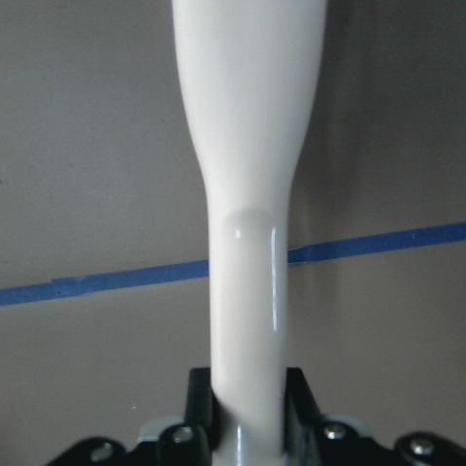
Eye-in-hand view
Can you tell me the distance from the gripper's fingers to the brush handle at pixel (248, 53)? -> 114 millimeters
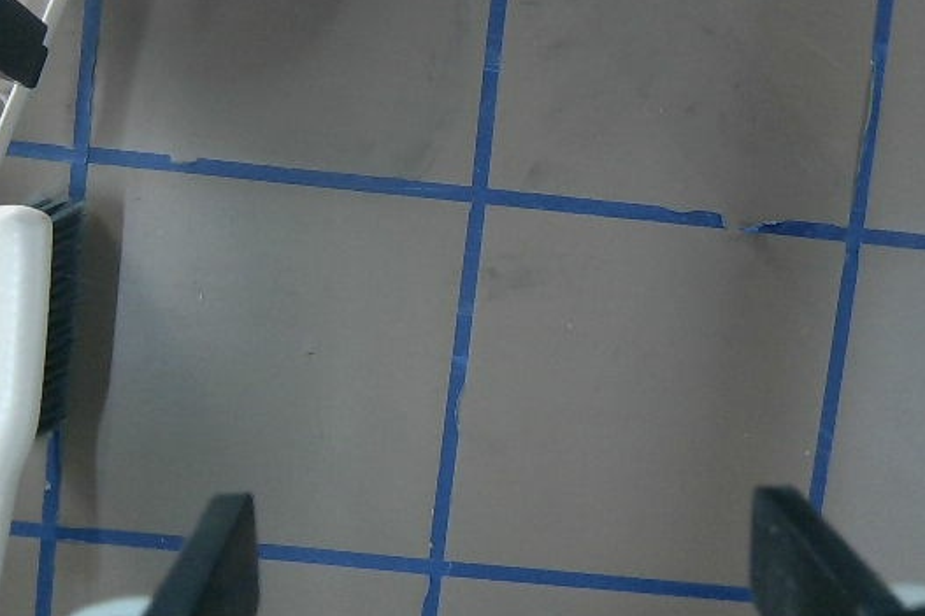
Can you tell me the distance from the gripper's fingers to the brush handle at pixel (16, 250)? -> 374 millimeters
